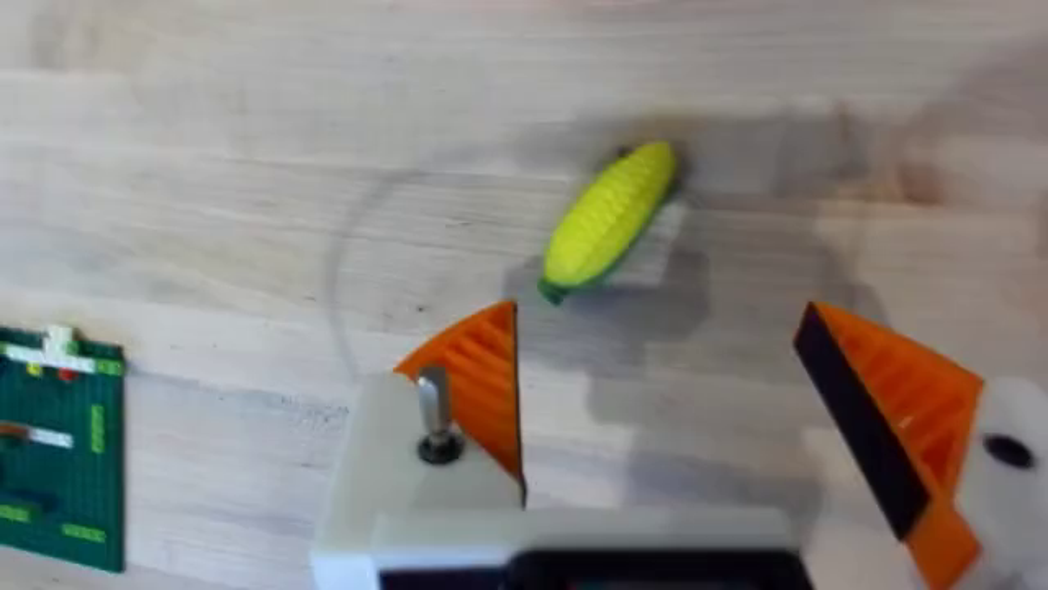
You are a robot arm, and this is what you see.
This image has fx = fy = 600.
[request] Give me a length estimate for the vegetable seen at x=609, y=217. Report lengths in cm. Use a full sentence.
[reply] The physical length of the vegetable seen at x=609, y=217 comes to roughly 9.4 cm.
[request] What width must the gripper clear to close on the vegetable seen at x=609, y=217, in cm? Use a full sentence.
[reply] For the vegetable seen at x=609, y=217, the width is 3.5 cm.
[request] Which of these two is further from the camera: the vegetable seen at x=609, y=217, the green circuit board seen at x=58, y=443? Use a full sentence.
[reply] Between the vegetable seen at x=609, y=217 and the green circuit board seen at x=58, y=443, the greater distance from the camera belongs to the green circuit board.
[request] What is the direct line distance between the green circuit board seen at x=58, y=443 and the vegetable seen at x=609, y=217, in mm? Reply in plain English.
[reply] Straight-line distance, the green circuit board seen at x=58, y=443 to the vegetable seen at x=609, y=217: 392 mm.
